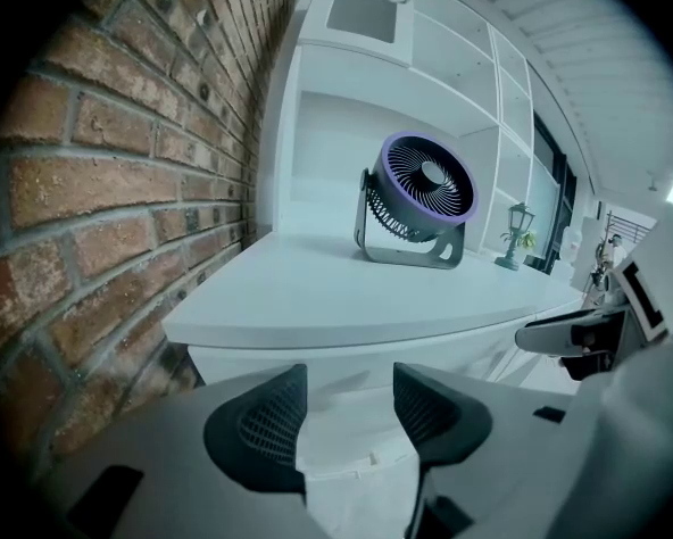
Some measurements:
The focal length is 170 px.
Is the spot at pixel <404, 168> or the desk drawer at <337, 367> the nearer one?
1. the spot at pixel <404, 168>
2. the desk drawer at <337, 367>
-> 2
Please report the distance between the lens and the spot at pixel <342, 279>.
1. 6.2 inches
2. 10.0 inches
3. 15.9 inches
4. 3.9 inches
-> 1
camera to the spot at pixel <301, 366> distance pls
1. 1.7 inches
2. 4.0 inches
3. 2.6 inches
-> 2
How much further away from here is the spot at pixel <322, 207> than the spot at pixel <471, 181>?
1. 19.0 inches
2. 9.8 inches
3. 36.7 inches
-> 1
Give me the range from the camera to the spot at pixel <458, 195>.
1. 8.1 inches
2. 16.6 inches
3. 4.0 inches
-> 1
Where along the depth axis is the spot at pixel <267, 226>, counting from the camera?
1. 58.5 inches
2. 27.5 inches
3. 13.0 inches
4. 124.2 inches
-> 2
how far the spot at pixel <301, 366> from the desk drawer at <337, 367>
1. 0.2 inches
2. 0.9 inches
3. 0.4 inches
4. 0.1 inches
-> 2
